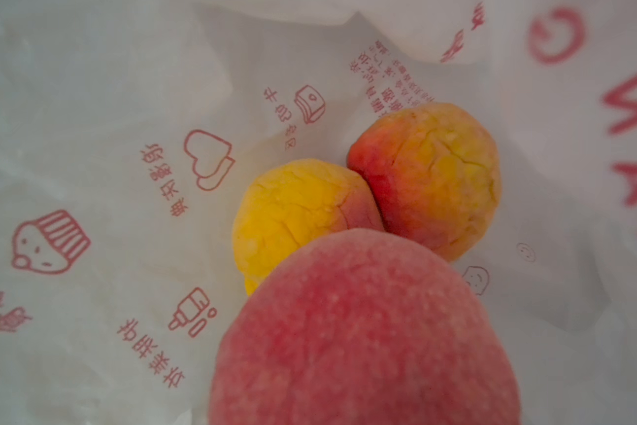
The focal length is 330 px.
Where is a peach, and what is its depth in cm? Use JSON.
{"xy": [425, 157], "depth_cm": 13.2}
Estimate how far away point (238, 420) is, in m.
0.063
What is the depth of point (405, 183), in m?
0.134
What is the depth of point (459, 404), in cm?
6.1
